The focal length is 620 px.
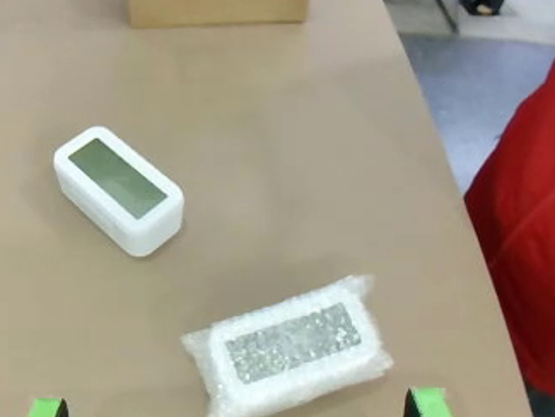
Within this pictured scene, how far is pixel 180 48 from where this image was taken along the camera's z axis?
778mm

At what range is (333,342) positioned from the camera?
504mm

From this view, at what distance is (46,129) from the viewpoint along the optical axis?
0.674 metres

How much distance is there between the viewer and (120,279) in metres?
0.574

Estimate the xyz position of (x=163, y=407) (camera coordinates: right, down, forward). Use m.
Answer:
(-0.097, 0.170, 0.507)

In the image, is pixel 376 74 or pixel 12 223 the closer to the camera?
pixel 12 223

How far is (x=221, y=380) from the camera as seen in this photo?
0.473 meters

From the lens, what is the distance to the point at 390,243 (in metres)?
0.638

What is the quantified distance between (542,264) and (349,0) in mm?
468

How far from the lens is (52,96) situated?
704 millimetres

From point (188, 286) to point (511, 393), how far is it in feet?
1.079

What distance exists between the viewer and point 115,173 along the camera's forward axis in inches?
23.27

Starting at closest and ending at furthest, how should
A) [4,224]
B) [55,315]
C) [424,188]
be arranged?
[55,315], [4,224], [424,188]

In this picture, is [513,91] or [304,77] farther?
[513,91]

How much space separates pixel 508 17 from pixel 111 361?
8.267 feet

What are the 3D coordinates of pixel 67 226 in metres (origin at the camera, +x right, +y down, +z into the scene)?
(-0.211, 0.017, 0.602)

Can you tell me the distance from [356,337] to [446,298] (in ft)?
0.474

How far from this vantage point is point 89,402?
50.0cm

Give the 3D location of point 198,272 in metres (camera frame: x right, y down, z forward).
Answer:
(-0.075, 0.061, 0.590)

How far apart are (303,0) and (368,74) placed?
13.5 centimetres

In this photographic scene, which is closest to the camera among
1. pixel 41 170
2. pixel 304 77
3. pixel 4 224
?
pixel 4 224

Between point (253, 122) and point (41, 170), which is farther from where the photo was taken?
point (253, 122)

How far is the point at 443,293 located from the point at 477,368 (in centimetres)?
8.5
